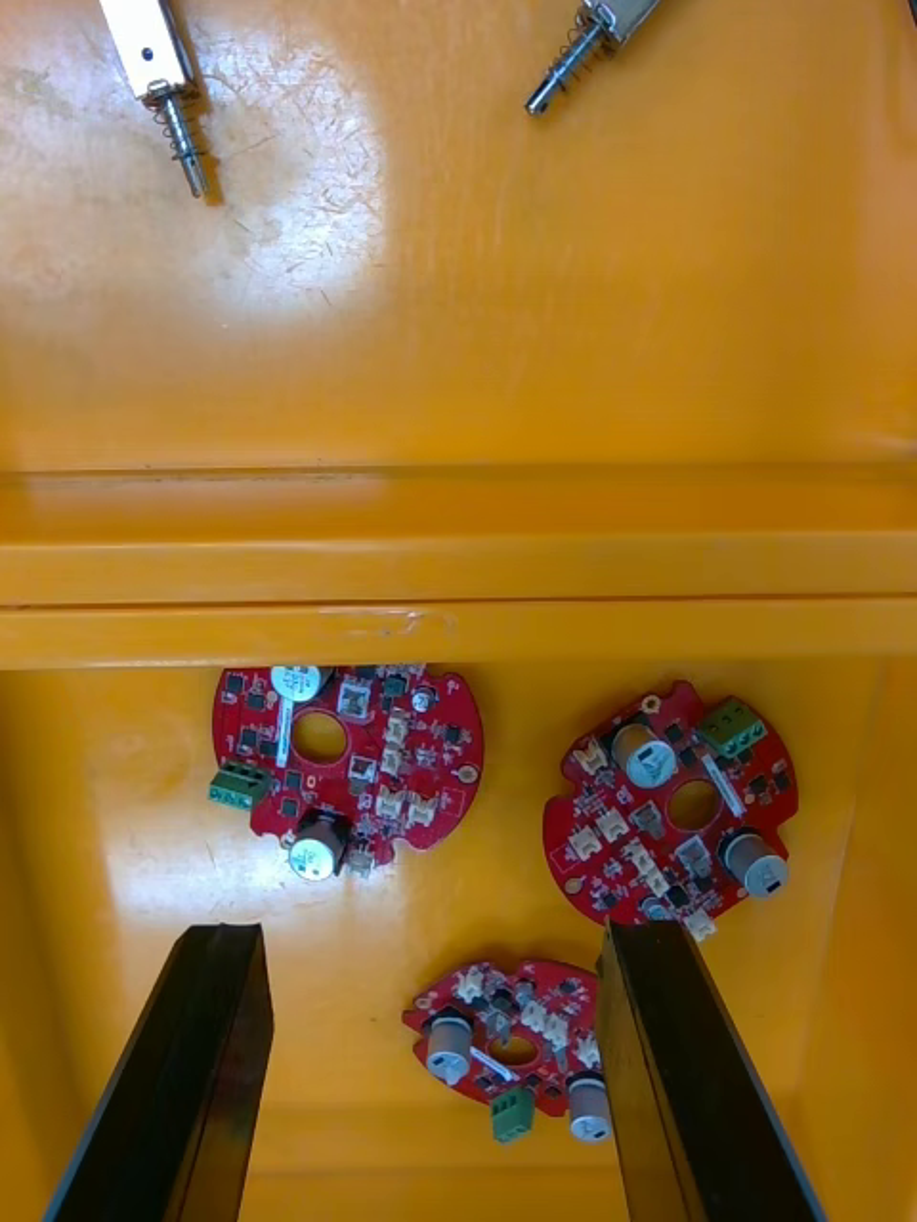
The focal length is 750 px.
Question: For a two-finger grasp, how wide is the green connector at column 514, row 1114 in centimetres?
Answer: About 1.7cm.

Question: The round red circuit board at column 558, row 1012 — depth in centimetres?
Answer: 27.8cm or so.

